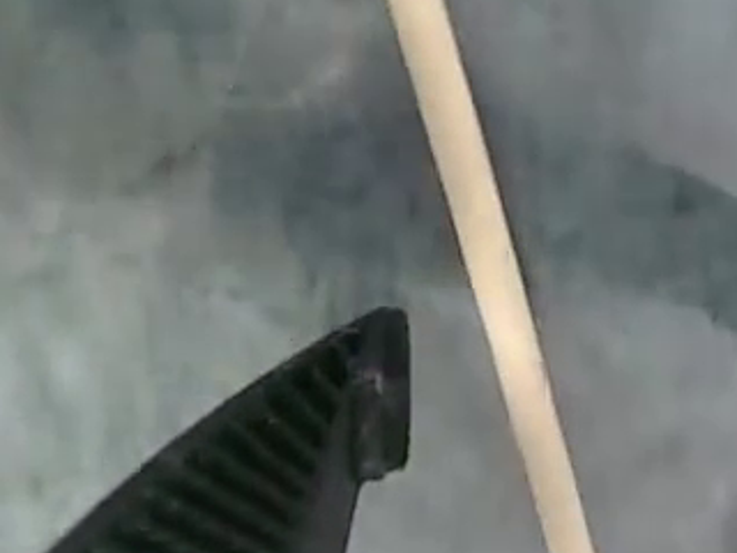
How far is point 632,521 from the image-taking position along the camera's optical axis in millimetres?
152

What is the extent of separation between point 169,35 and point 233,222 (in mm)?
25

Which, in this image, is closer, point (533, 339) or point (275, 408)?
point (275, 408)

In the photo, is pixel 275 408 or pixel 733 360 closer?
pixel 275 408

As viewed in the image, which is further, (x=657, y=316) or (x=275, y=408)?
(x=657, y=316)

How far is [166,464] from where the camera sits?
10.5 cm

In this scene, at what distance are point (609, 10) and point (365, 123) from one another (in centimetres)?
3.4

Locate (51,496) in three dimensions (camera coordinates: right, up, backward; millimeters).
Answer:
(-43, -30, -153)

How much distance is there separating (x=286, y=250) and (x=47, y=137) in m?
0.033

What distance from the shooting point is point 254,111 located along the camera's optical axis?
0.437ft

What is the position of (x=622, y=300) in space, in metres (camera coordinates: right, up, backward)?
(0.035, -0.003, -0.140)

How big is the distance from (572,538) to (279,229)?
0.062 m

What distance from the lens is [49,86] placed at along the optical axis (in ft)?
0.437

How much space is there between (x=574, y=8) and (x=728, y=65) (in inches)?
0.85

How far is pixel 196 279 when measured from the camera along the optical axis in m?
0.141

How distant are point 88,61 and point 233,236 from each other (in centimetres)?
2.8

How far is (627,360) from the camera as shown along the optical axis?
0.468ft

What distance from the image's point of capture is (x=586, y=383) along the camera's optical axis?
14.4 cm

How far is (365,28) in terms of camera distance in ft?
0.423

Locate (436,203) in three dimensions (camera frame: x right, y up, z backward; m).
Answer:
(0.009, 0.009, -0.136)

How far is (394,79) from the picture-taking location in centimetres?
13.1
